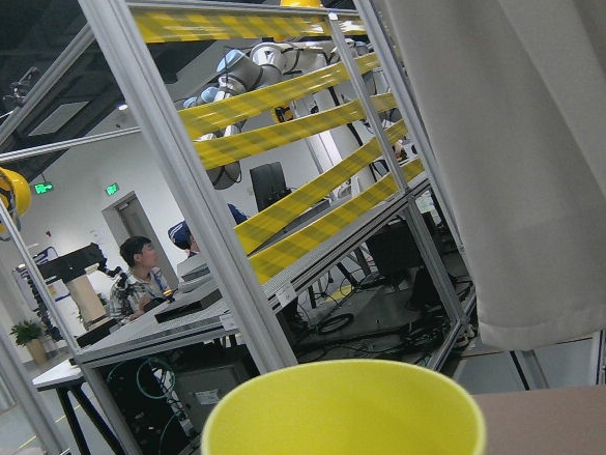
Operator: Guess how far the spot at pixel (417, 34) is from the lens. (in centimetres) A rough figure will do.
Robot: 90 centimetres.
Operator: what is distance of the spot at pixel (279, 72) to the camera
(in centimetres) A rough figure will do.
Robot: 201 centimetres.
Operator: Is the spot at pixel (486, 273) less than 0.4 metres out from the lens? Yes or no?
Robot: No.
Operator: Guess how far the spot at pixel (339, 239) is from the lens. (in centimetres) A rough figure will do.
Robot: 178 centimetres.
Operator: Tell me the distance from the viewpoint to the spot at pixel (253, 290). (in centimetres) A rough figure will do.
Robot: 51 centimetres.
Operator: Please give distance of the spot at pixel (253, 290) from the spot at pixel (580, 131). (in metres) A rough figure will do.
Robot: 0.58 metres.
